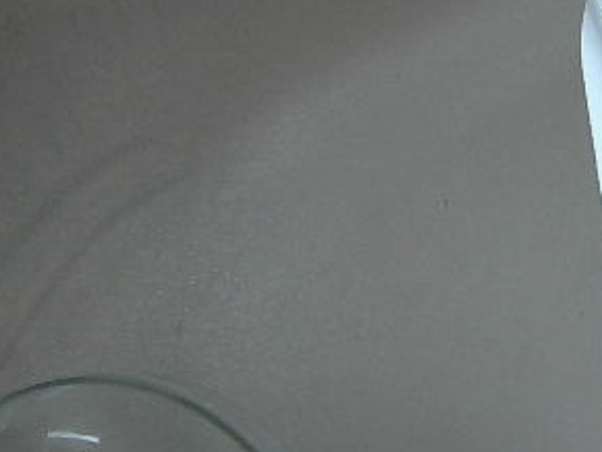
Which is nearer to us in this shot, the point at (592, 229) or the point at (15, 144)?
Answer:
The point at (15, 144).
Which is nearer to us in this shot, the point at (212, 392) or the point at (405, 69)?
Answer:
The point at (212, 392).
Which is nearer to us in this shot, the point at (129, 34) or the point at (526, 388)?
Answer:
The point at (129, 34).
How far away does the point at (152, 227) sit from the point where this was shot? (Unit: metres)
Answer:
0.285 m.
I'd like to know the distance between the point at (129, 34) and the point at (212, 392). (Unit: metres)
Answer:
0.113 m.
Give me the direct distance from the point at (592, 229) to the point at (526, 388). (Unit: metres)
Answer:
0.084 m.
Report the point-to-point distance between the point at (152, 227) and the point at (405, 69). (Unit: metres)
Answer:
0.124 m.
